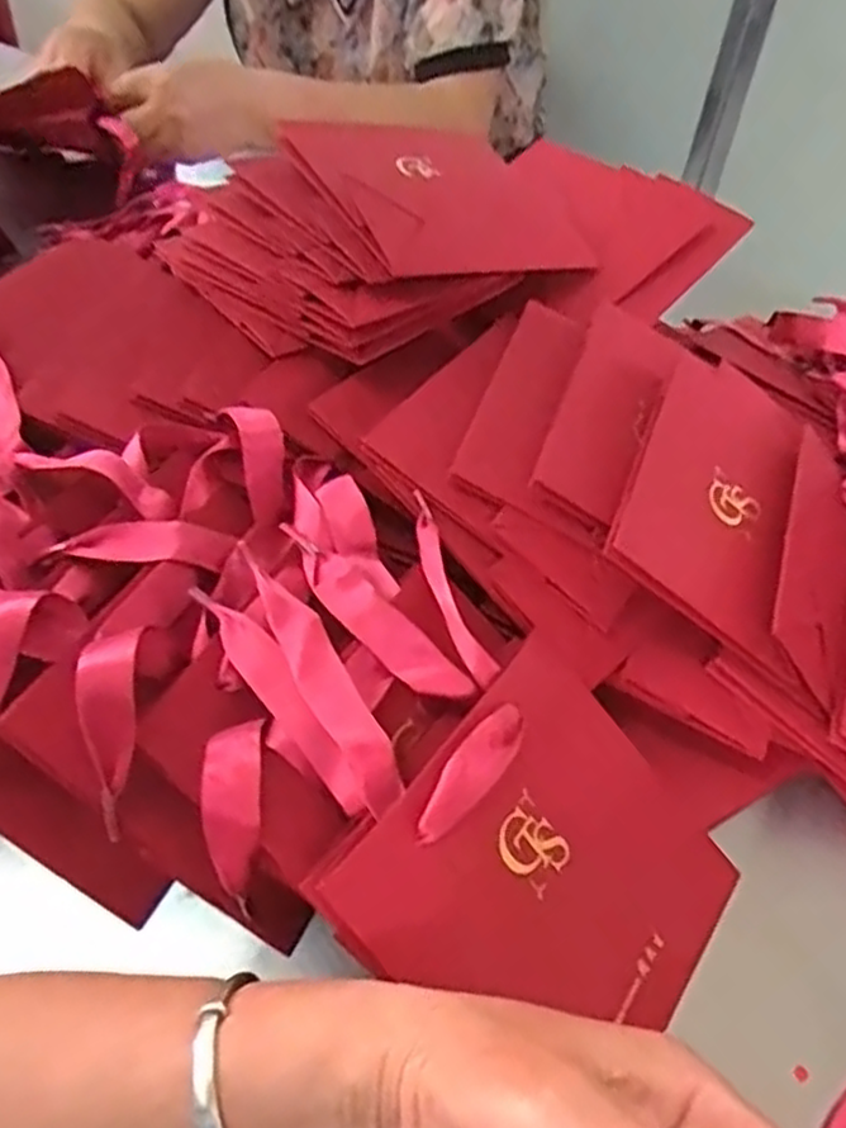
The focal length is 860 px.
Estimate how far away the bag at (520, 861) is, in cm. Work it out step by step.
Edge pixels: (407, 787), (666, 1024)
True span ≈ 13.2 cm
Apparent span = √((666 − 407)² + (1024 − 787)²) = 351 px
Depth = focal length × true span / apparent span = 860 × 13.2 / 351 = 32.3 cm
